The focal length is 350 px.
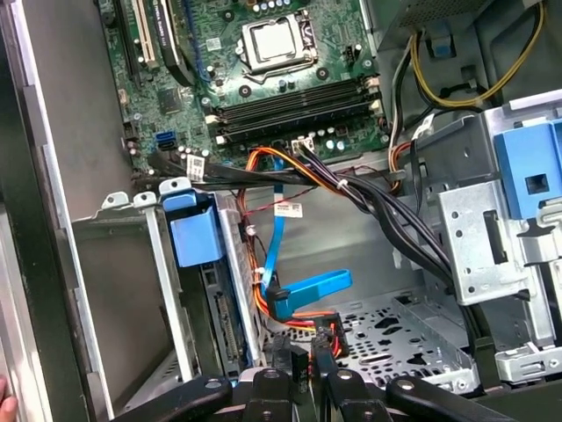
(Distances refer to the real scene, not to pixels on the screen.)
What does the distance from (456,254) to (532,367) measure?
0.221 feet

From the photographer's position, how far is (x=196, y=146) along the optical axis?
32.7cm

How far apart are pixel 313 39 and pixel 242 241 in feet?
0.679

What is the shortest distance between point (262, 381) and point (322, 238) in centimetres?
24.4

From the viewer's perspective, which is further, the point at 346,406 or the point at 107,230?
the point at 107,230

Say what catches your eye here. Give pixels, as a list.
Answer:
- cable connector (300,352)

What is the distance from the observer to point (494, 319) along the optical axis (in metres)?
0.207

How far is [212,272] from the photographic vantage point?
0.194m

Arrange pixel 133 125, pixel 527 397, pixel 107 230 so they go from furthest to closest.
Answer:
pixel 133 125 > pixel 107 230 > pixel 527 397

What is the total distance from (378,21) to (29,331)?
0.454 metres

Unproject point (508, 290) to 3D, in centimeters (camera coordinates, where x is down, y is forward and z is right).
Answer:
(3.9, 18.0, 12.0)

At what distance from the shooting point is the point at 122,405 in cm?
21.1

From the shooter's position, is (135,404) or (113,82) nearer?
(135,404)

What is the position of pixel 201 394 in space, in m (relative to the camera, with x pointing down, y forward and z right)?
(0.051, 0.100, -0.023)

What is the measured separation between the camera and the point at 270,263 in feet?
0.923

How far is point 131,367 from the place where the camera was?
241 mm

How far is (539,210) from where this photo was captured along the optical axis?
174 mm

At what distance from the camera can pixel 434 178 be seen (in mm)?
256
